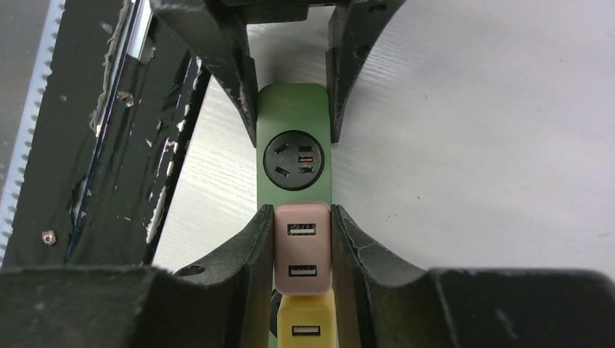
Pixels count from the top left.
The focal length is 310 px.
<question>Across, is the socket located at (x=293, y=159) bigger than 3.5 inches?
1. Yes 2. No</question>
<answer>2</answer>
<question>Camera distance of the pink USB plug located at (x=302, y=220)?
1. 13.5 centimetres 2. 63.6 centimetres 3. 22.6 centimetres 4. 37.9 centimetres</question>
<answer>1</answer>
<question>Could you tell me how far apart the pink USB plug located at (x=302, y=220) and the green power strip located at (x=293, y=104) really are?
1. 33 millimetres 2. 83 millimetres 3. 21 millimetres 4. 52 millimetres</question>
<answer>2</answer>
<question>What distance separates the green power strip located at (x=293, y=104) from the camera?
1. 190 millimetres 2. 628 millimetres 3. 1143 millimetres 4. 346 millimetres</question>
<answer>1</answer>
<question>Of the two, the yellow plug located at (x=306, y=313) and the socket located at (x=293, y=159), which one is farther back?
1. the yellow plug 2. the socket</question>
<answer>2</answer>
